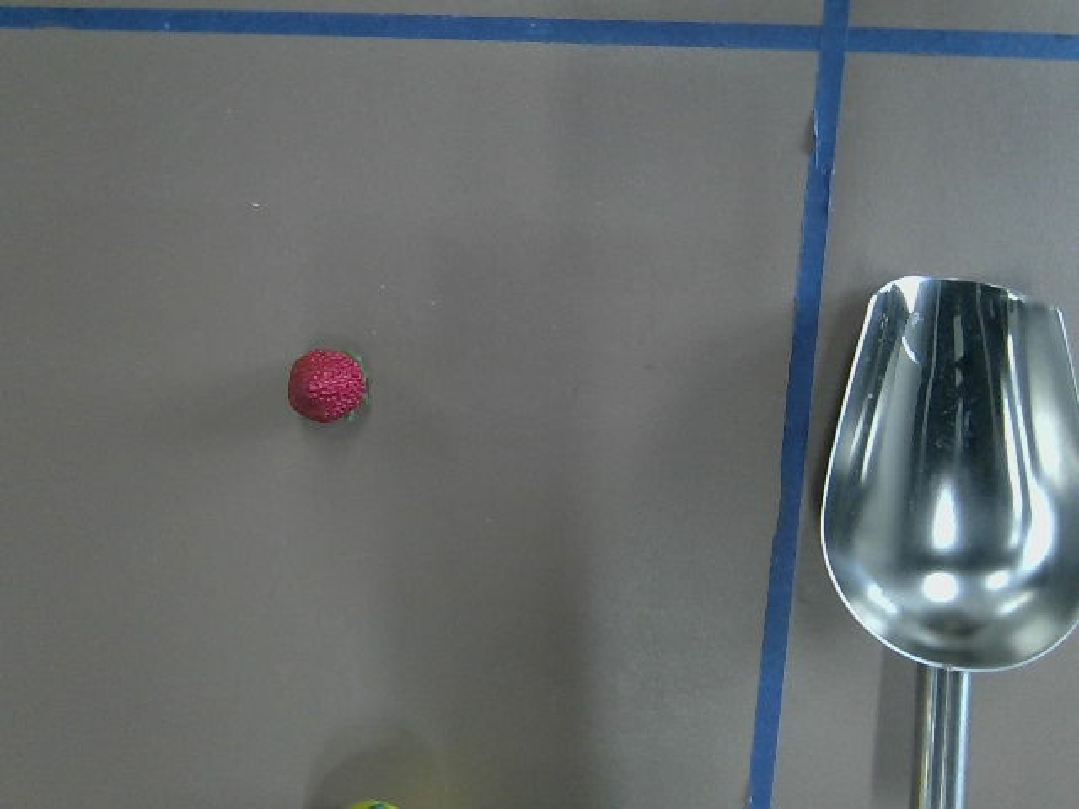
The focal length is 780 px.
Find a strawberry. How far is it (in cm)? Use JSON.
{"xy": [327, 380], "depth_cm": 32.2}
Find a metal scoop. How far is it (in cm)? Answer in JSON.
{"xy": [950, 521], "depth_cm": 29.9}
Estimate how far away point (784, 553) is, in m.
0.328
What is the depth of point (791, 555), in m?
0.328
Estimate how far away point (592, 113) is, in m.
0.326
